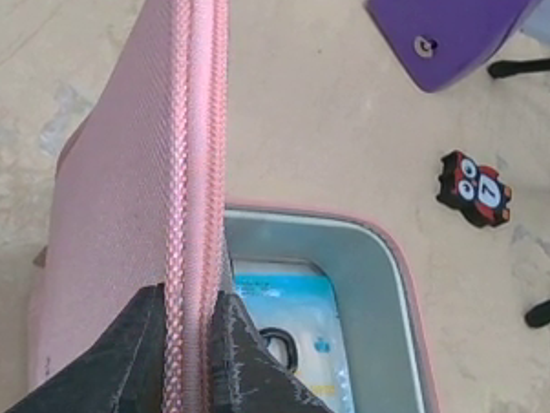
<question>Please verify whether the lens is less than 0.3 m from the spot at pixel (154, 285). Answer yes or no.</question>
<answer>yes</answer>
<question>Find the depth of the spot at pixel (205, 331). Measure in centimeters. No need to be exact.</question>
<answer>13</answer>
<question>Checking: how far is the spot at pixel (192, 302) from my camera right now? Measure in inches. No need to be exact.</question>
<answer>5</answer>
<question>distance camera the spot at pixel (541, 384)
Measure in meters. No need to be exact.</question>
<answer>0.62</answer>
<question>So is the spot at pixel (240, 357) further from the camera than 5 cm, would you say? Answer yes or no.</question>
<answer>yes</answer>
